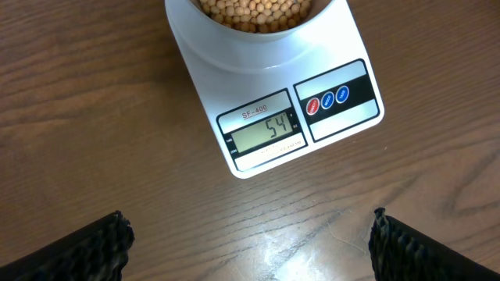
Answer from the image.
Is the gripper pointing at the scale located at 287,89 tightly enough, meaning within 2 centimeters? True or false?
False
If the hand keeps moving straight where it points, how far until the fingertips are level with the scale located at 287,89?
14.9 centimeters
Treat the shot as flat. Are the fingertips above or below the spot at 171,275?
Above
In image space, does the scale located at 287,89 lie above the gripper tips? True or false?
True
